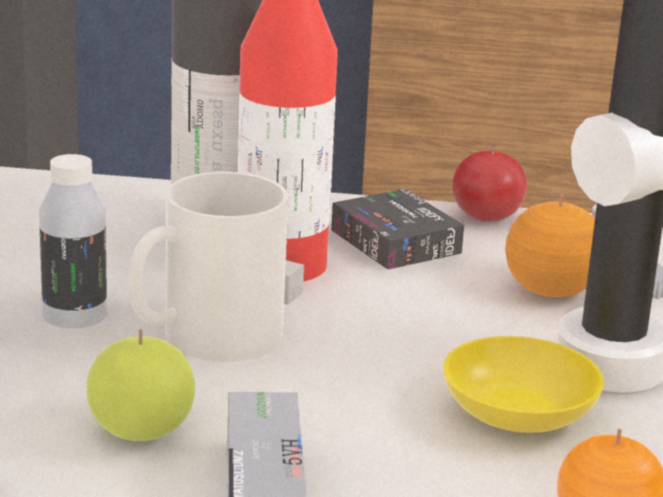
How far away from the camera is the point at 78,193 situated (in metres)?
1.126

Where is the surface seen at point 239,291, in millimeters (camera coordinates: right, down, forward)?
(-66, 31, 1101)

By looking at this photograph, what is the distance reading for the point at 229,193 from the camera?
1.161m

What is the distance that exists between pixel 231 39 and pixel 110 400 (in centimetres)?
36.4

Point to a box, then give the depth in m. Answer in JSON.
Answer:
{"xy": [397, 229], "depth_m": 1.292}

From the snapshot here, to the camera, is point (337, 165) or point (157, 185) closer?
point (157, 185)

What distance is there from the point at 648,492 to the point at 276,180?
1.413 feet

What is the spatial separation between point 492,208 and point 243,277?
13.21 inches

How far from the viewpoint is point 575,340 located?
1105 mm

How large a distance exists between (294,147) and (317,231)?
80mm

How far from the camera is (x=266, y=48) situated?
1177 mm

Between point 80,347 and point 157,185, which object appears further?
point 157,185

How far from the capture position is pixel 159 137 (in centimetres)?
339.5

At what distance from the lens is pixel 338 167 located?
3.498 meters

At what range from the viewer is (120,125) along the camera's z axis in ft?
11.051

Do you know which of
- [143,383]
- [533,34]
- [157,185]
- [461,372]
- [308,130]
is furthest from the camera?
[533,34]

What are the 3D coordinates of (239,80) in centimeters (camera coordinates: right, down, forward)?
(-7.5, -13.5, 124.3)

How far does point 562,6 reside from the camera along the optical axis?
3017 mm
